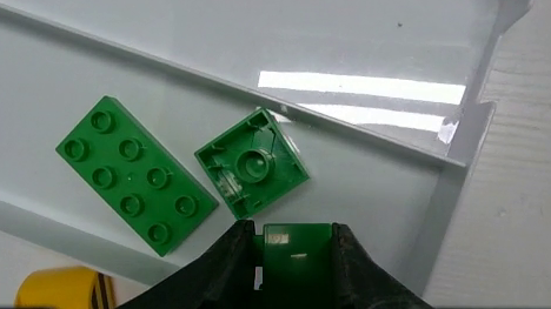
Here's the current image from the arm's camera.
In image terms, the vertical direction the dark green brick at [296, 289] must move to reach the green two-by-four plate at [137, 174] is up.
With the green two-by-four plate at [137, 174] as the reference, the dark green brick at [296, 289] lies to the right in the picture.
